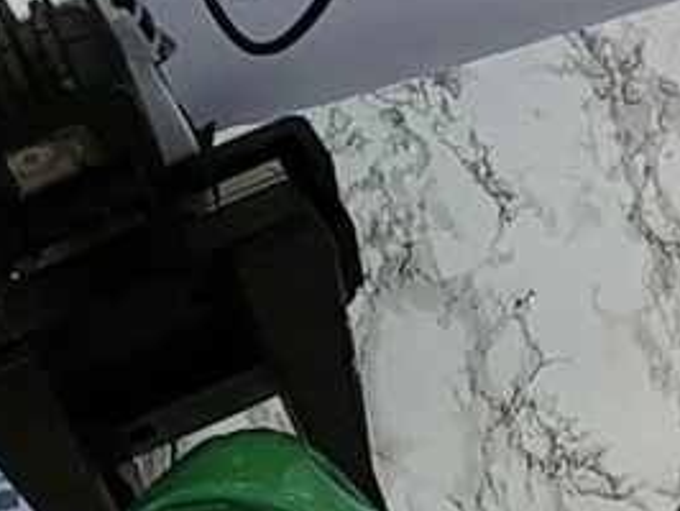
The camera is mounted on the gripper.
The spot at pixel (520,292) from the spot at pixel (589,494), distance? Give it in cm. No need to be exact. 14 cm
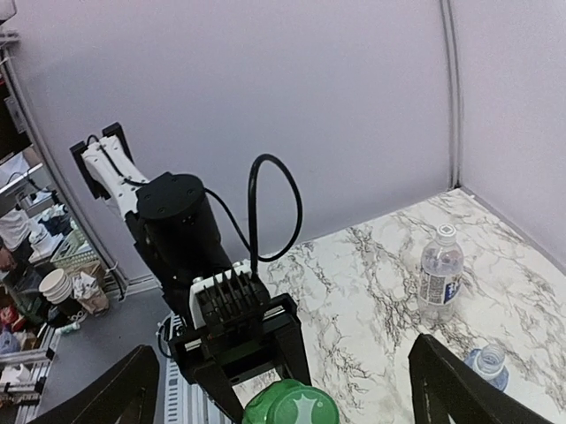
The spot at pixel (383,267) from the spot at pixel (154,90), distance? Give it in cm. No need to be exact. 62 cm
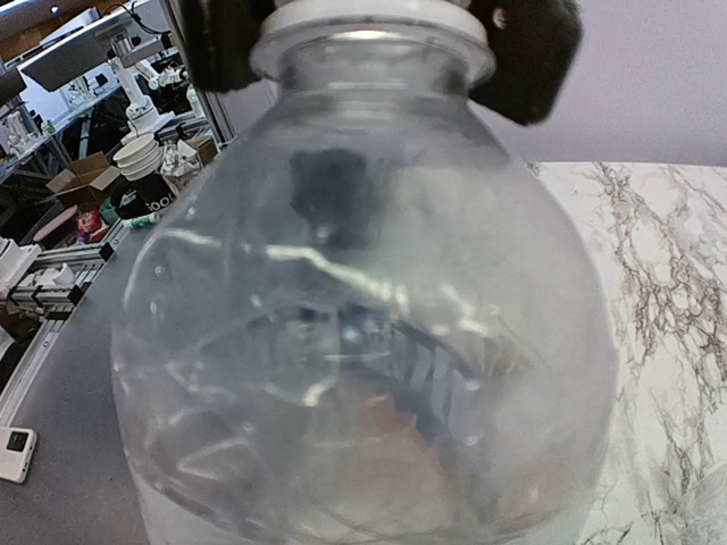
The spot at pixel (663,123) from the spot at pixel (646,403), distance? Give it in cm. No need to be exact. 51 cm
